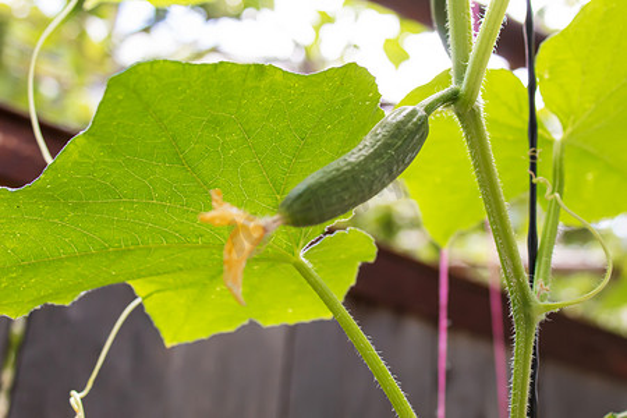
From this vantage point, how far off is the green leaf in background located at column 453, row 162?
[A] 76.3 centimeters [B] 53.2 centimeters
B
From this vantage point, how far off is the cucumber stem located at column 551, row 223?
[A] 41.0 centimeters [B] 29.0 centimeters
A
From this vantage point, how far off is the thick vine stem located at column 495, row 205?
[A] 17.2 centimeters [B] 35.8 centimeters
B
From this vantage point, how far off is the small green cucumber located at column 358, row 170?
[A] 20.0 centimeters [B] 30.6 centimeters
B
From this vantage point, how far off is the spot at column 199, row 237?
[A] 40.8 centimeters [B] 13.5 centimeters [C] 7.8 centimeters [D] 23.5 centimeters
A
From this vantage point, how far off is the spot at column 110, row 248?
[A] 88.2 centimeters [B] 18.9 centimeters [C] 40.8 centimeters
C
